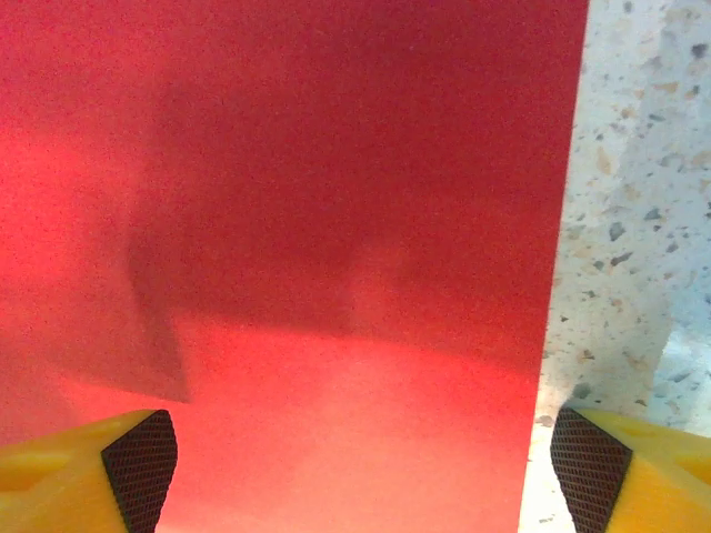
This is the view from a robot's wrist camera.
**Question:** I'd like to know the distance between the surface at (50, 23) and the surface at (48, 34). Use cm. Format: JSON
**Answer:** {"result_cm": 0.2}

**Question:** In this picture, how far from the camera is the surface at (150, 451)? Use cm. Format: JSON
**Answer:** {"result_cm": 8.4}

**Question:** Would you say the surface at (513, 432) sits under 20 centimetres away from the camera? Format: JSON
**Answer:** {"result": true}

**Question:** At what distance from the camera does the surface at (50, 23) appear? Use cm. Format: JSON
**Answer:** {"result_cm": 7.4}

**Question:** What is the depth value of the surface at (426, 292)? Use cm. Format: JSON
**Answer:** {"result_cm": 8.4}

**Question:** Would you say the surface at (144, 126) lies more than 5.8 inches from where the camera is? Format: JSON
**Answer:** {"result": false}

